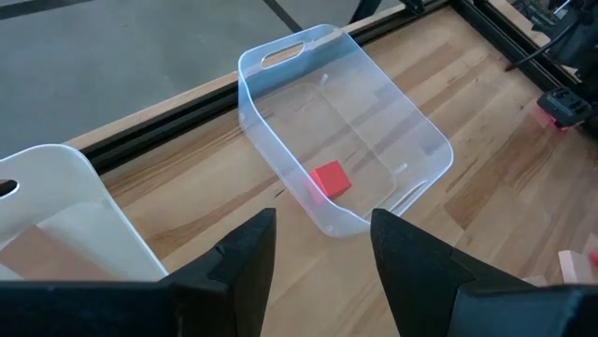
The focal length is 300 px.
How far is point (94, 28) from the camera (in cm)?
139.4
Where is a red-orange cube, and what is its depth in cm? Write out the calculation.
Pixel: (329, 176)
Edge pixels: (323, 166), (339, 194)
Apparent size = √((339 − 323)² + (194 − 166)²) = 32 px
Physical size ≈ 3.2 cm
Depth = focal length × physical size ÷ apparent size = 300 × 3.2 ÷ 32 = 30.0 cm
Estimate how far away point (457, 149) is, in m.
0.42
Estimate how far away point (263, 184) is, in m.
0.31
